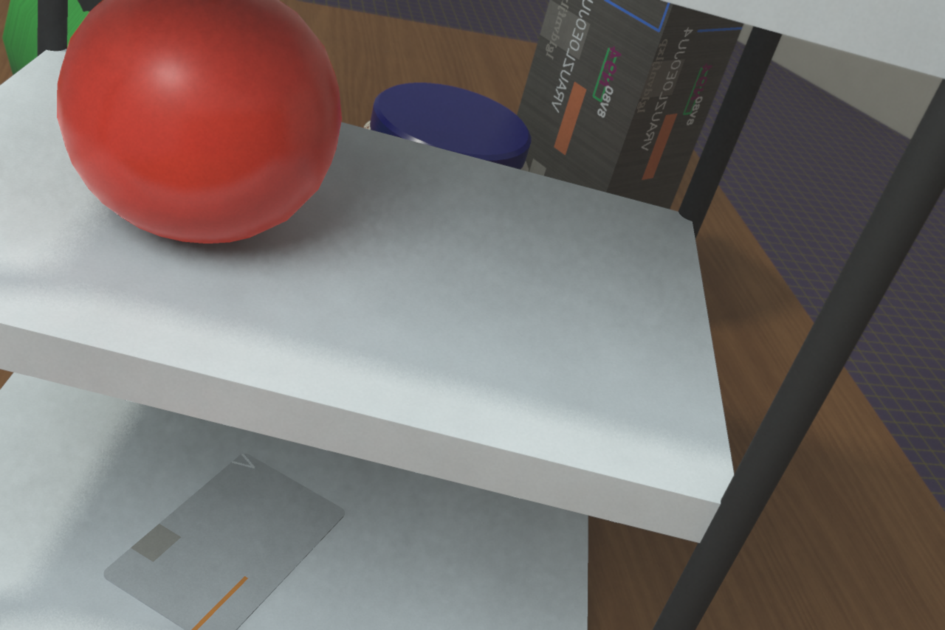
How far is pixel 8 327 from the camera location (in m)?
0.272

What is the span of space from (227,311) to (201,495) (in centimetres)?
15.3

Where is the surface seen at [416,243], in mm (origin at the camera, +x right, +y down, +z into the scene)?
(-19, -24, 354)

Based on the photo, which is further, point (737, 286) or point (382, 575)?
point (737, 286)

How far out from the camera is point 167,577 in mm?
389

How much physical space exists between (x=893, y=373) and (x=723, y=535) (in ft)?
6.238

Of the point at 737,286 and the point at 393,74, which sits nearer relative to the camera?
the point at 737,286

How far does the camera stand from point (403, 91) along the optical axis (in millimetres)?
539

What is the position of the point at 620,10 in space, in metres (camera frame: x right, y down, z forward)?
(0.074, -0.152, 0.519)

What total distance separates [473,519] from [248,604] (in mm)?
107

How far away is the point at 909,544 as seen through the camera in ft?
1.751

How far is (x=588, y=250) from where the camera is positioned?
0.378 m

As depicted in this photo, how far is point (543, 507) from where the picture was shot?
468 mm

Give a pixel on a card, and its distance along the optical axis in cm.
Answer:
[225, 547], 40.7 cm

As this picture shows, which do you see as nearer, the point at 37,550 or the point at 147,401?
the point at 147,401

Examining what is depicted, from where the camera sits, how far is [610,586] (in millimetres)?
460

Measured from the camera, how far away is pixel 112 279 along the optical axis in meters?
0.297

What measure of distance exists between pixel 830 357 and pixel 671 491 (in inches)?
2.37
